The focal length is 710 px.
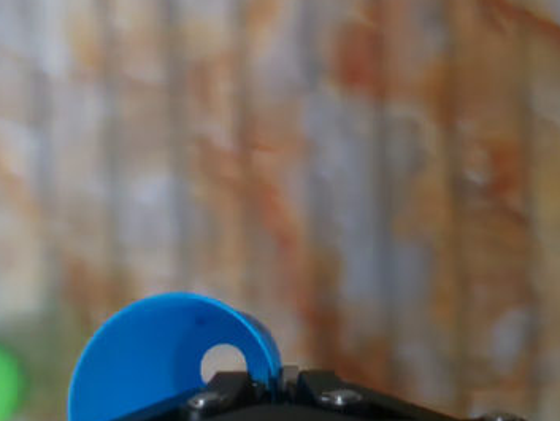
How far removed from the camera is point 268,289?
41.5cm

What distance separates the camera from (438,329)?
1.349ft

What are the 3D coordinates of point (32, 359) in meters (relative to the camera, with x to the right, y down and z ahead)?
(-0.145, 0.087, 0.426)

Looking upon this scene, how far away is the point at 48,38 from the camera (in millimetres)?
413

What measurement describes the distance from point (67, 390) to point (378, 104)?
246 mm

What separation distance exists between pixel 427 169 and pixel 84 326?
0.22 metres

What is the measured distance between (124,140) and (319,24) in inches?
5.14

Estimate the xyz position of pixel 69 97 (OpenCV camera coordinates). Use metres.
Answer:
(-0.122, -0.065, 0.415)

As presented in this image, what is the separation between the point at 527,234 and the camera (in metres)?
0.41

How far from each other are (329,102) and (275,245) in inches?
3.45

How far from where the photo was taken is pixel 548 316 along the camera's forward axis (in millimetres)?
407

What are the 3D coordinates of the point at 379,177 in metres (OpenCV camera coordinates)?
(0.057, -0.019, 0.408)

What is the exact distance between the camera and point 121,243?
0.42m

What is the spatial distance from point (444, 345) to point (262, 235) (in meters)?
0.12

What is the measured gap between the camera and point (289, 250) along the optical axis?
16.27 inches

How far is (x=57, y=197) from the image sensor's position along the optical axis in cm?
41.9

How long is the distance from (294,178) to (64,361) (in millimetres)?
172

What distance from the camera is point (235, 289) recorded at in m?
0.42
